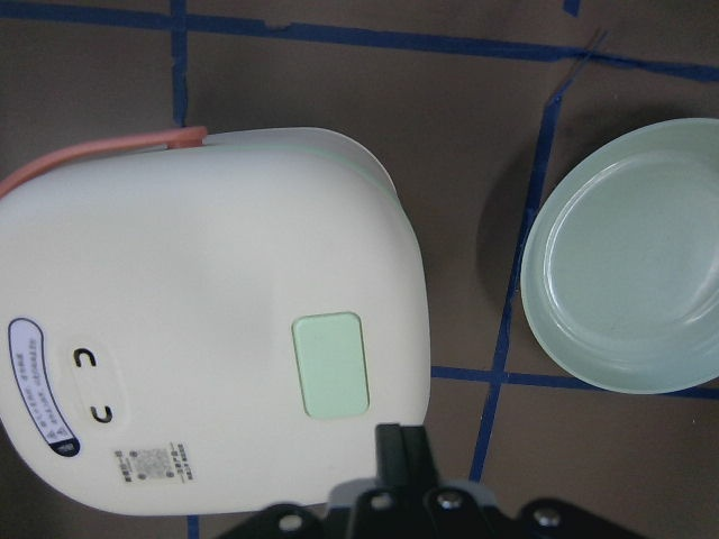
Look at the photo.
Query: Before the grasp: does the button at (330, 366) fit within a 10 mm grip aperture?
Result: no
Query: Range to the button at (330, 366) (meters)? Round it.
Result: 0.20 m
